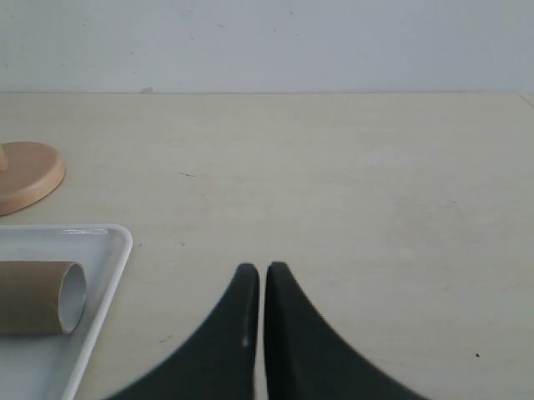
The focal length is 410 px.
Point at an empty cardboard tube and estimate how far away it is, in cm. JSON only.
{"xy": [34, 298], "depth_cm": 28.5}
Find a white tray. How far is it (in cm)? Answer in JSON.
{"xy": [108, 257], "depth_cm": 37.3}
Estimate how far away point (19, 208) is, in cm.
43.5
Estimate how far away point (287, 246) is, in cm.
38.4
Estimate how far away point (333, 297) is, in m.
0.334
